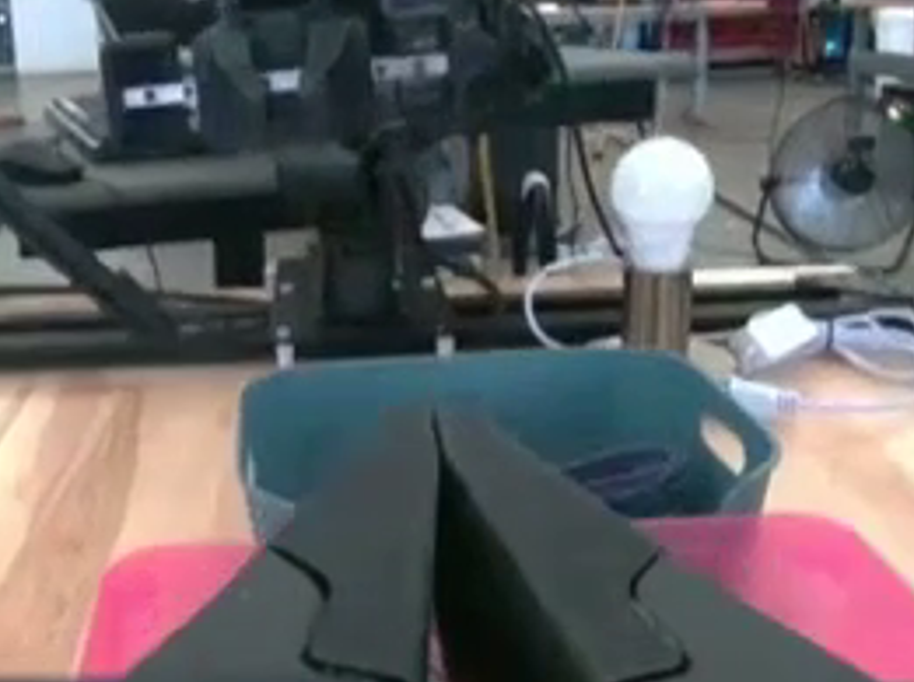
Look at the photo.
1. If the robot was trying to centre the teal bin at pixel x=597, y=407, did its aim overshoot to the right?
No
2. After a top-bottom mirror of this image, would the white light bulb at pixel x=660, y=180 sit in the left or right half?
Right
